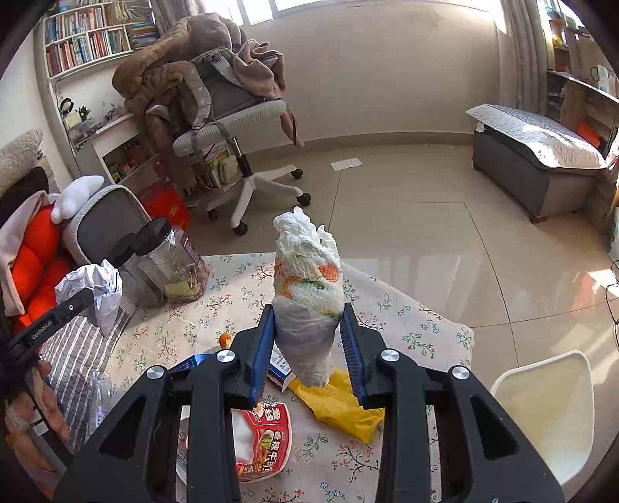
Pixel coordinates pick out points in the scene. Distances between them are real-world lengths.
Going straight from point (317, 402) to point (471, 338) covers 24 centimetres.
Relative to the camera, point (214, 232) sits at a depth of 112 centimetres.
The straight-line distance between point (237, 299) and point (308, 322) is 34 centimetres.
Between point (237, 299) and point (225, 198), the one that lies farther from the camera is point (225, 198).
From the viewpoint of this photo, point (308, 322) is 11 centimetres away.
